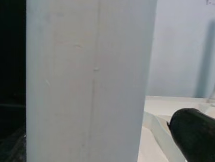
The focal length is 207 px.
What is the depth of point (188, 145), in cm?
8.3
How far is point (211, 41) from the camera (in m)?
0.570
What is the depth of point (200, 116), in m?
0.088
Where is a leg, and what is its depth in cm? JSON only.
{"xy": [92, 103], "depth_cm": 5.7}
